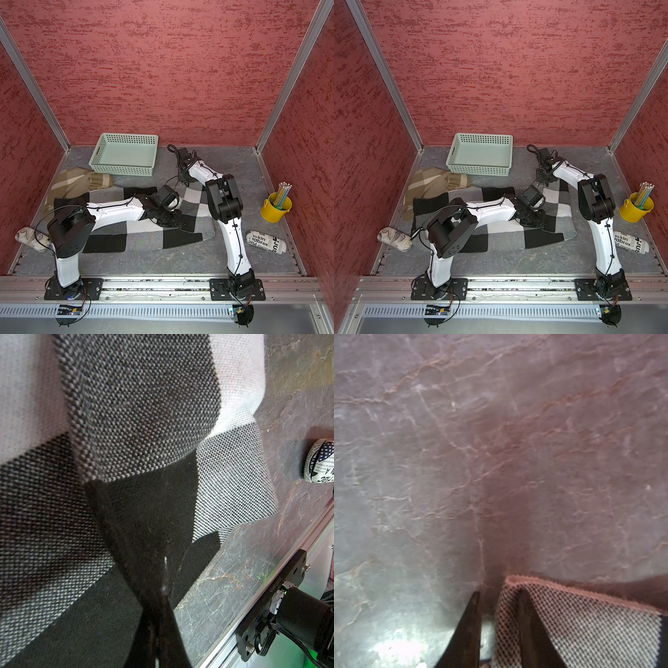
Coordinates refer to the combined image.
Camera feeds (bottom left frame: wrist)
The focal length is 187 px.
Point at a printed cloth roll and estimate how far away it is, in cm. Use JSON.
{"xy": [331, 461], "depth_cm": 25.0}
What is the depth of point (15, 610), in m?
0.097
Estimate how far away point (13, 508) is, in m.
0.086
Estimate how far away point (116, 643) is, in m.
0.140
